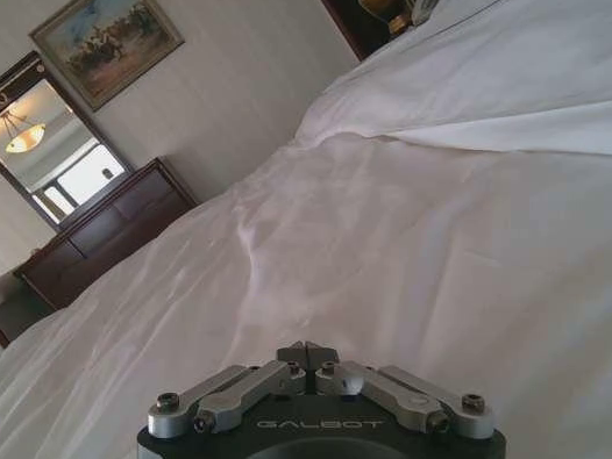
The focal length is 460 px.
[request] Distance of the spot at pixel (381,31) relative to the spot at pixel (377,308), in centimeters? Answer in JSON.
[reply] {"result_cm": 319.2}
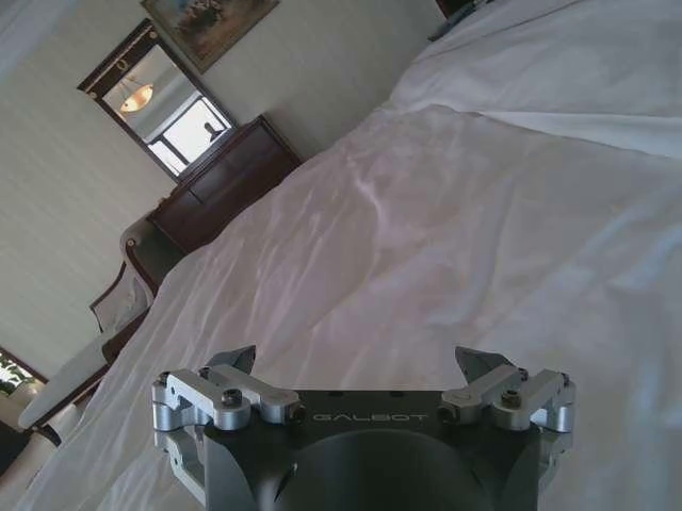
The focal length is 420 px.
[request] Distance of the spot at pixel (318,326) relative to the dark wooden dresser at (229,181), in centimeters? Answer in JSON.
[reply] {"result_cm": 264.8}
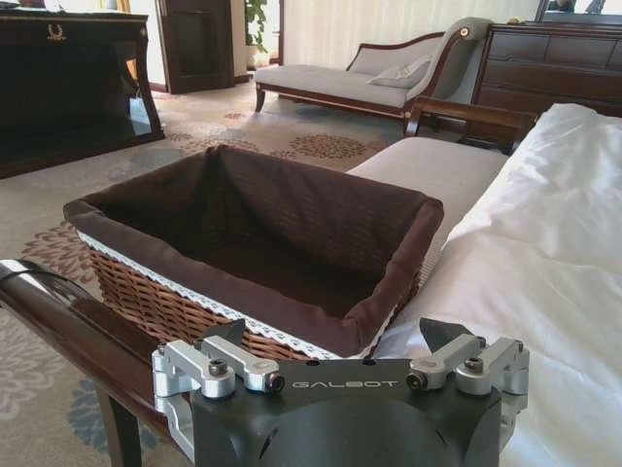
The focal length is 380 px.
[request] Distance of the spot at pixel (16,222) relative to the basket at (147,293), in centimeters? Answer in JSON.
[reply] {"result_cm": 160.4}
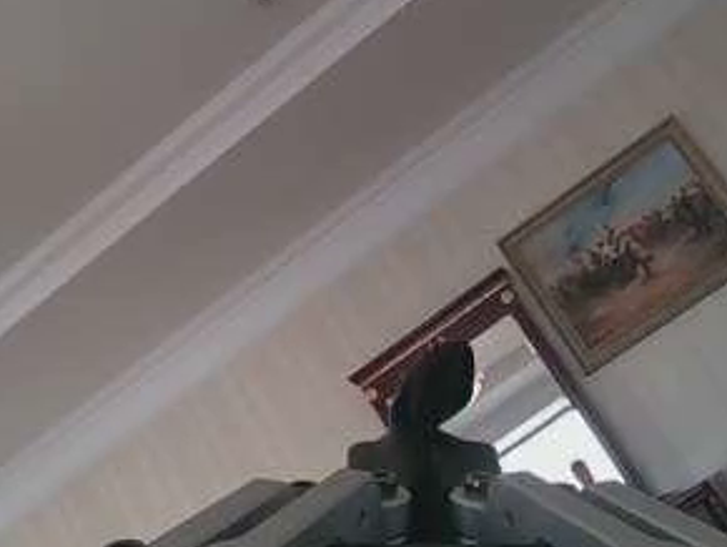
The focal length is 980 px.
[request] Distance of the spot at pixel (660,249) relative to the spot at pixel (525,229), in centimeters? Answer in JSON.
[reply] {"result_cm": 49.0}
